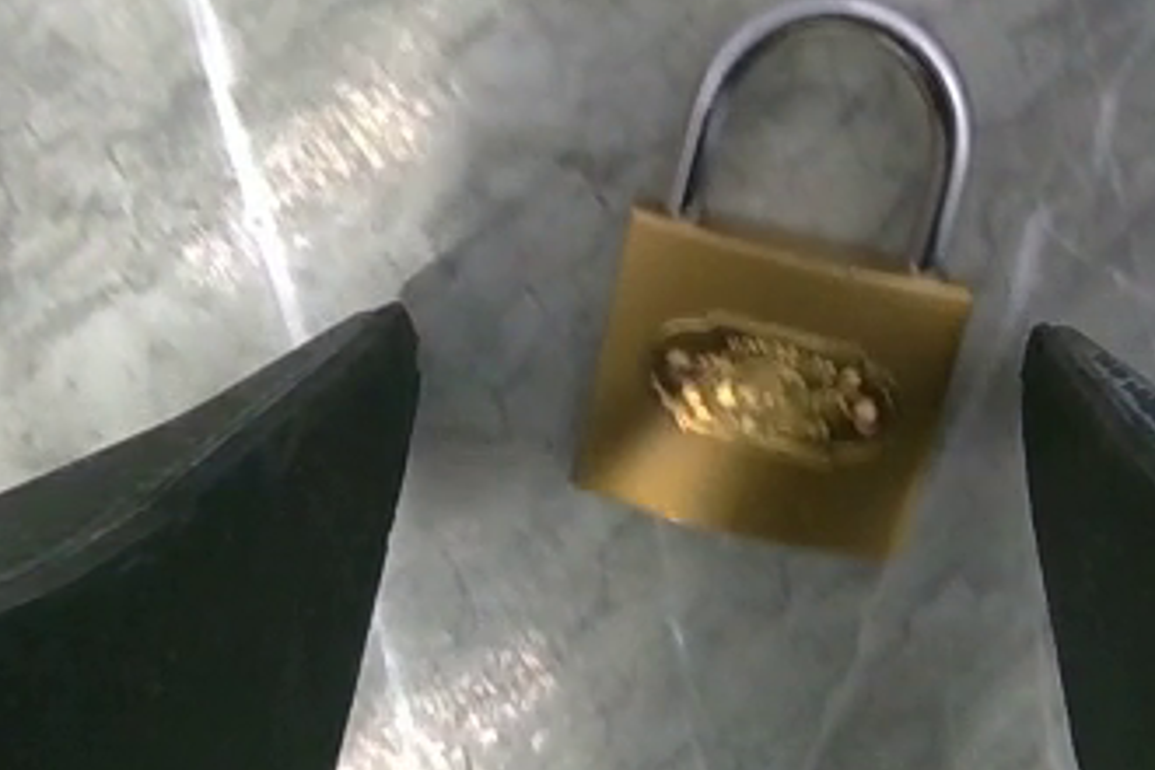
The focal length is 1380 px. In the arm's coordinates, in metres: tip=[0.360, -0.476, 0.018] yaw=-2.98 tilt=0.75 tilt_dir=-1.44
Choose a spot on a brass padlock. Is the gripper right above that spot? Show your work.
Brass padlock: at (771, 365)
Spot straight below the gripper: (718, 353)
Offset right in the picture ≈ 0.005 m
Offset up in the picture ≈ 0.001 m
Picture right, in the arm's axes = (cos(yaw), sin(yaw)) = (cos(-2.98), sin(-2.98)) = (-0.987, -0.161)
Picture up, in the arm's axes = (-sin(yaw), cos(yaw)) = (0.161, -0.987)
Move = offset right × picture right + offset up × picture up = 0.005 × (-0.987, -0.161) + 0.001 × (0.161, -0.987) = (-0.005, -0.002) m
New position = tip + move = (0.360, -0.476) + (-0.005, -0.002) = (0.355, -0.478) m
Length of the move = √((-0.005)² + (-0.002)²) = 0.005 m
Lined up (within 0.02 m)? 0.005 < 0.02, so yes
